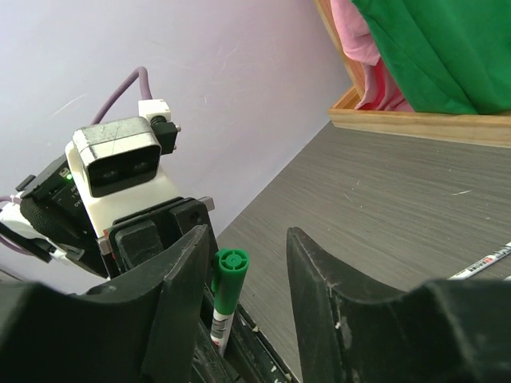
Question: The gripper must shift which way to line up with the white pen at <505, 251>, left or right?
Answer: Right

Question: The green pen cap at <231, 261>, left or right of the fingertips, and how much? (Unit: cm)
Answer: Left by 0.5 cm

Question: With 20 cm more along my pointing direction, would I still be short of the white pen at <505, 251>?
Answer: No

